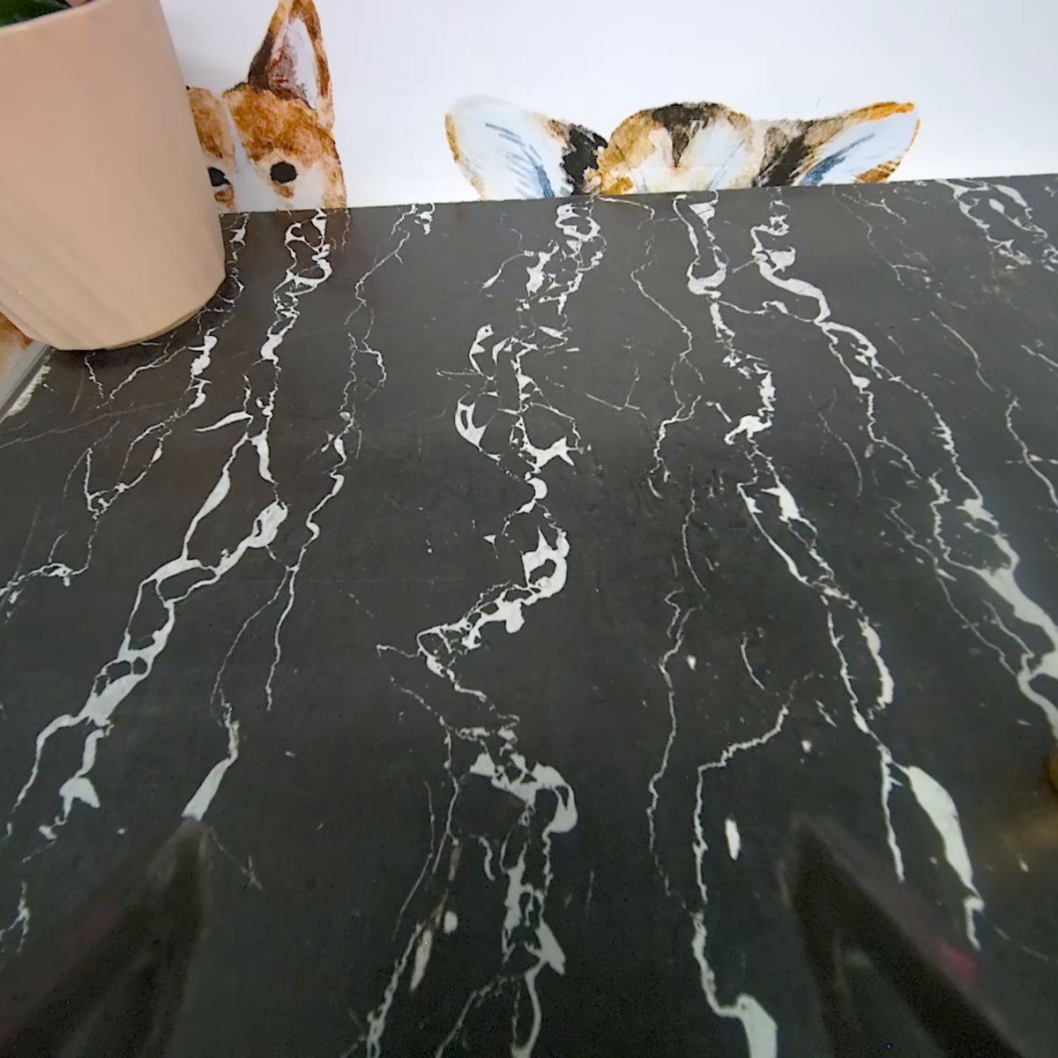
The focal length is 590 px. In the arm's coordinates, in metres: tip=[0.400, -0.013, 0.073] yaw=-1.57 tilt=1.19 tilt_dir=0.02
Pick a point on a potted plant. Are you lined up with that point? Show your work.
Potted plant: at (11, 112)
Spot straight below the gripper: (517, 923)
Gap right in the image ≈ -0.174 m
Gap up in the image ≈ 0.215 m
Image right, in the arm's axes = (cos(yaw), sin(yaw)) = (cos(-1.57), sin(-1.57)) = (0.001, -1.000)
Image up, in the arm's axes = (-sin(yaw), cos(yaw)) = (1.000, 0.001)
Move = gap right * image right + gap up * image up = -0.174 * (0.001, -1.000) + 0.215 * (1.000, 0.001) = (0.215, 0.174) m
New position = tip + move = (0.400, -0.013) + (0.215, 0.174) = (0.615, 0.161) m
Length of the move = sqrt(0.215^2 + 0.174^2) = 0.277 m
Lined up (within 0.02 m)? 0.277 >= 0.02, so no
